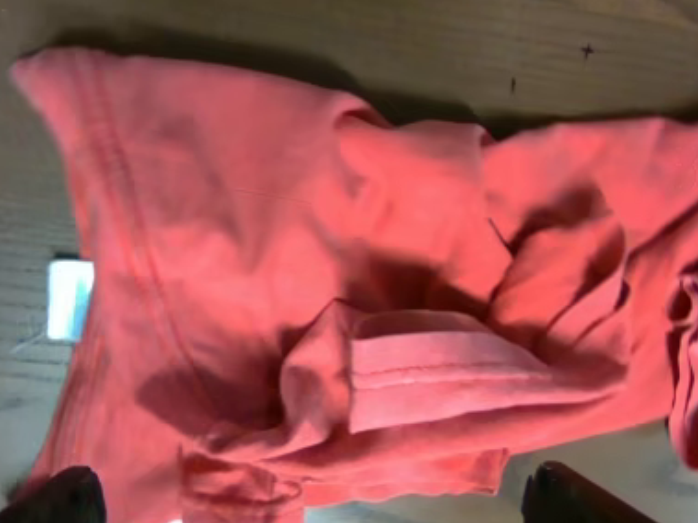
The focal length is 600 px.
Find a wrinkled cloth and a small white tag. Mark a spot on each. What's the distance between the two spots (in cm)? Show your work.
Wrinkled cloth: at (411, 301), depth ≈ 25.3 cm
Small white tag: at (72, 273), depth ≈ 23.3 cm
Difference across the image ≈ 13.6 cm
Depth difference = 25.3 − 23.3 = 2.0 cm
Total distance = √(difference across the image² + depth difference²) = √(13.6² + 2.0²) = 13.7 cm
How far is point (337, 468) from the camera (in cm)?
23.2
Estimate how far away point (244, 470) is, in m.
0.240
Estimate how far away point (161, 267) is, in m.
0.221
